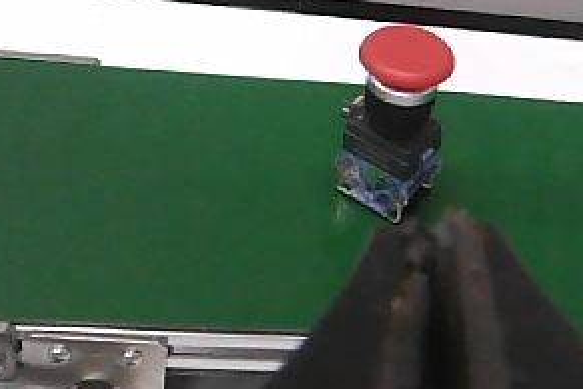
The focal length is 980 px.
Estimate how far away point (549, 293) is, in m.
0.40
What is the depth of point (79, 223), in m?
0.39
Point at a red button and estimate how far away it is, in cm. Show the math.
Location: (409, 61)
Edges: (361, 59), (453, 59)
Size in pixels = 453 - 361 = 92 px
Actual size ~ 3.6 cm
Distance = focal length * actual size / size in pixels = 980 * 3.6 / 92 = 38.3 cm
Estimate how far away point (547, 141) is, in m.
0.47
